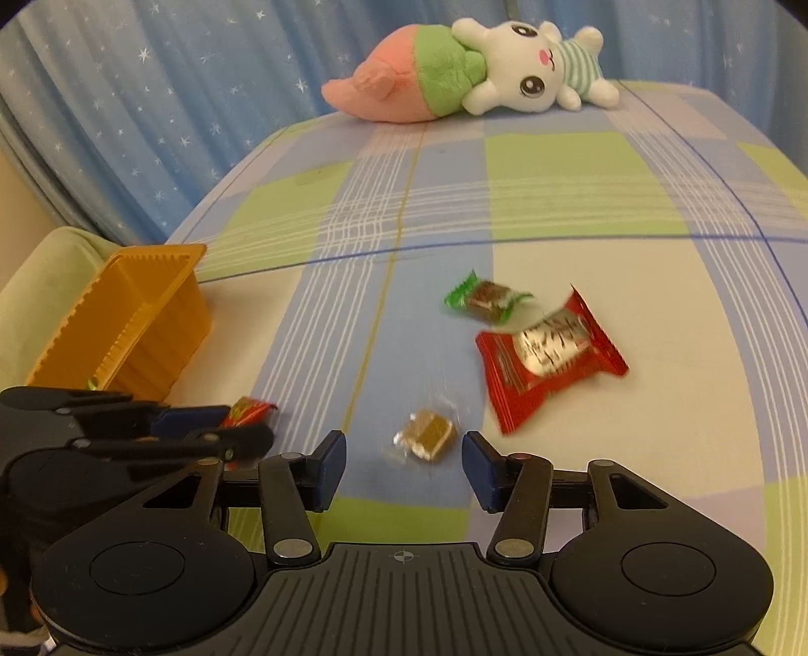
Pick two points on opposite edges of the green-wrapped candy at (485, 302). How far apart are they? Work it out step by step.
Physical size ≈ 2.3 cm
Edges: (479, 319), (494, 282)
Size in the image = √((494 - 479)² + (319 - 282)²) = 40 px
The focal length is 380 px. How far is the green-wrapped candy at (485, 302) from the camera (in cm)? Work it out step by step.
Distance = focal length · physical size / size in the image = 380 · 2.3 / 40 = 21.8 cm
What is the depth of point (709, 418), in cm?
13.5
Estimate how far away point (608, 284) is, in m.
0.198
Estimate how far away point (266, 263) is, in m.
0.316
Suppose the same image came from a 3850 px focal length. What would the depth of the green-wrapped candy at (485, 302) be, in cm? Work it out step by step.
Distance = focal length · physical size / size in the image = 3850 · 2.3 / 40 = 221.4 cm
